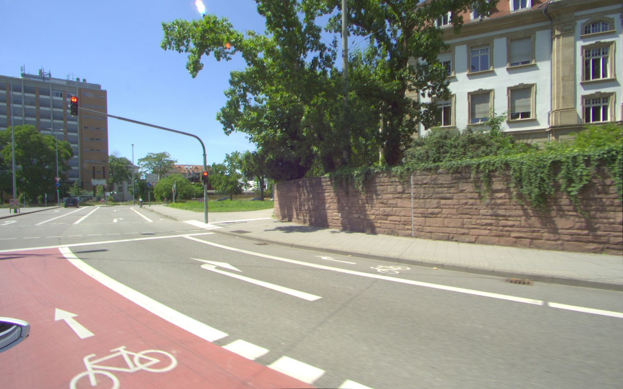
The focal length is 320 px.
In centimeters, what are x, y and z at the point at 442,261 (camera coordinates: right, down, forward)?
(316, 141, 769)

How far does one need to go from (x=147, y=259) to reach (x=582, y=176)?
11.2 meters

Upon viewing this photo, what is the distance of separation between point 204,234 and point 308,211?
524cm

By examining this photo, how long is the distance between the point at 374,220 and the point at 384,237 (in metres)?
1.10

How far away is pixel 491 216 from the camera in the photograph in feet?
30.6

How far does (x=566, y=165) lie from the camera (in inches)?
318

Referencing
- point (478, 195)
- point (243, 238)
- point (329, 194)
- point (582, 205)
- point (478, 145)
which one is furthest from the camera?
point (329, 194)

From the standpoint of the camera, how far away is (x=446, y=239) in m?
10.2

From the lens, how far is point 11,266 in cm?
722

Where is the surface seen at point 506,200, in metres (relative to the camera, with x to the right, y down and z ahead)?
(5.54, 0.00, 9.04)

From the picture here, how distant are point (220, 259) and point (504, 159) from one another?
8.28 metres

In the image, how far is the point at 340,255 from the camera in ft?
30.3

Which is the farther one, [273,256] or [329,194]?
[329,194]

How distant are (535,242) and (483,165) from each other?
243cm

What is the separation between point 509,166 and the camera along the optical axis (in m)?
8.96

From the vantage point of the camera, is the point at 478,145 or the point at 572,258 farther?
the point at 478,145

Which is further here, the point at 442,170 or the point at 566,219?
the point at 442,170

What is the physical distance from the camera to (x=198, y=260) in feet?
26.9

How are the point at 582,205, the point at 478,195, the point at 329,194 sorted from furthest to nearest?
1. the point at 329,194
2. the point at 478,195
3. the point at 582,205

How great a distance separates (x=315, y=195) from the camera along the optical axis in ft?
51.6

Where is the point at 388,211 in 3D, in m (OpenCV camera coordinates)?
(2.85, 0.40, 11.81)

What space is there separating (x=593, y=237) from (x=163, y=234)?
14714 mm

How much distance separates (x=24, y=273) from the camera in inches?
260
